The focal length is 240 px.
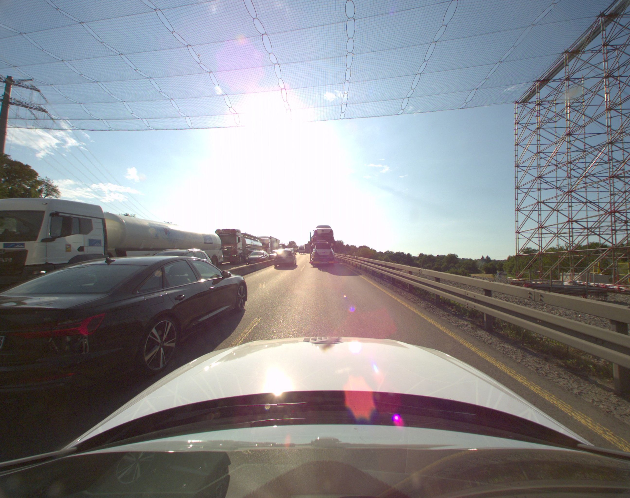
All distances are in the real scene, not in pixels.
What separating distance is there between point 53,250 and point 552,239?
88.8 ft

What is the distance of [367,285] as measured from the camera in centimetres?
973

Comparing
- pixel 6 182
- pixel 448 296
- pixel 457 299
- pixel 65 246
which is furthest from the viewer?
pixel 6 182

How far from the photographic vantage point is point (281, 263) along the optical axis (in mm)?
19828

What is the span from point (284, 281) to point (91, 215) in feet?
25.9

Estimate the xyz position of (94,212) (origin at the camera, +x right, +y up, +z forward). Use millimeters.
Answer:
(-8546, 1323, 8971)

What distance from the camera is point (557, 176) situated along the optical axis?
20723mm

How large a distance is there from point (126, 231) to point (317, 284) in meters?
8.89

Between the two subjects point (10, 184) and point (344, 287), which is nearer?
point (344, 287)

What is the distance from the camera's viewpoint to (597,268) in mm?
16051

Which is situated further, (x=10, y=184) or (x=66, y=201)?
(x=10, y=184)

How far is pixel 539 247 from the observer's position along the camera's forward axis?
18231 mm

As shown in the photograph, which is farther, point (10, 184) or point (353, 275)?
point (10, 184)

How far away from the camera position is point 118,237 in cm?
1035

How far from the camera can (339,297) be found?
24.5ft

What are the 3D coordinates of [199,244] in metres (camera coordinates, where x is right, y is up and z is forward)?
(-8.63, 0.23, 16.98)

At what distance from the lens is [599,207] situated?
58.1 feet

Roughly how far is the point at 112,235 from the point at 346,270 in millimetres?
13165

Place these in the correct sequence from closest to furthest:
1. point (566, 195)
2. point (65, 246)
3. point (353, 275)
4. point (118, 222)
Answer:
point (65, 246) < point (118, 222) < point (353, 275) < point (566, 195)

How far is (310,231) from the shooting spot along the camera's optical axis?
2474 cm

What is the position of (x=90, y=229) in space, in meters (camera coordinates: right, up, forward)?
(-8.43, 0.66, 8.68)

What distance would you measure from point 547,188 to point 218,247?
92.9 ft

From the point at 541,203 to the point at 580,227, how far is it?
3.18 metres
